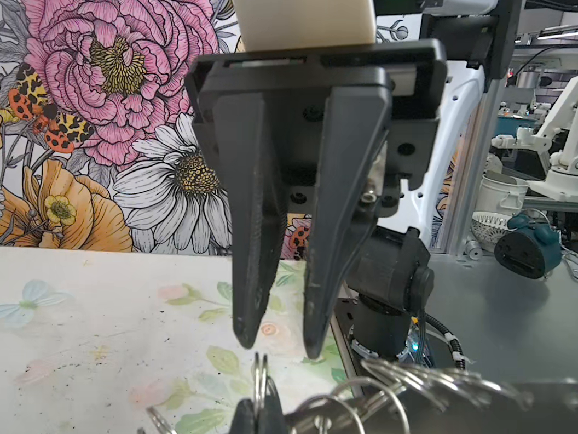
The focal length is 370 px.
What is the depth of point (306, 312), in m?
0.11
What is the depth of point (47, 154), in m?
0.69
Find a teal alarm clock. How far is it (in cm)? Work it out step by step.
Location: (528, 244)
Edge pixels: (517, 273), (545, 220)
Size in pixels = √((545 − 517)² + (273 − 220)²) = 60 px
Actual size ≈ 9.9 cm
Distance = focal length × actual size / size in pixels = 370 × 9.9 / 60 = 61.0 cm
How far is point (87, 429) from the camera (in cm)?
33.5
